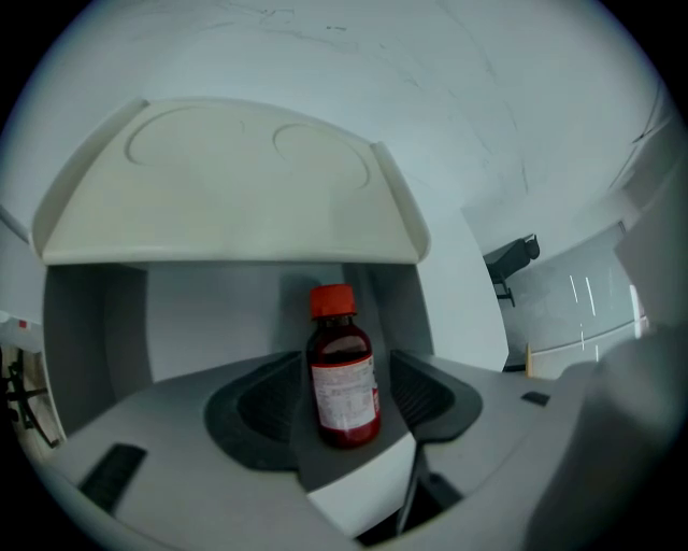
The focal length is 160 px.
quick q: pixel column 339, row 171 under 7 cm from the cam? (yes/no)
No
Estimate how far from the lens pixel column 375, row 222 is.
9.2 cm
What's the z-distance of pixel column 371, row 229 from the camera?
8.7 cm
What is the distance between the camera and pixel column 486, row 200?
47.1 cm
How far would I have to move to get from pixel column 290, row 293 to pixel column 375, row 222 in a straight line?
7.6 cm
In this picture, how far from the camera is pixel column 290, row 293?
11.4 cm
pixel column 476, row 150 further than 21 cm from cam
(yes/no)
Yes
